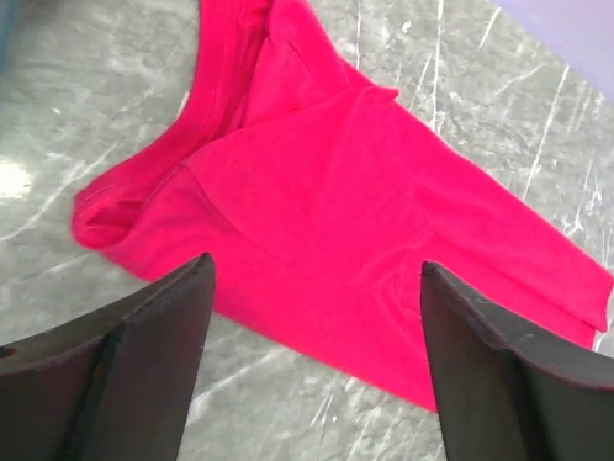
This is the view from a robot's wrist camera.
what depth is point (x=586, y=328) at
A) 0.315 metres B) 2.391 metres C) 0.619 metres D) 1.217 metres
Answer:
C
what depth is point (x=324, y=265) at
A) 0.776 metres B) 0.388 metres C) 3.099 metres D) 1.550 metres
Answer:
B
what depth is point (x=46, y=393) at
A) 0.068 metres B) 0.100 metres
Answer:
A
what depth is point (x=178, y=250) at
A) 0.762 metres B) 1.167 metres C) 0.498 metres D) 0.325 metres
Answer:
D
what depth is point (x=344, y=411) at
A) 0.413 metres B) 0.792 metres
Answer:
A
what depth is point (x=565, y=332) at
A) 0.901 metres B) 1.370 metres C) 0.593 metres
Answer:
C
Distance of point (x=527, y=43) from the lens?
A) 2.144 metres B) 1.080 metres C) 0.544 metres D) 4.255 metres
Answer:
C
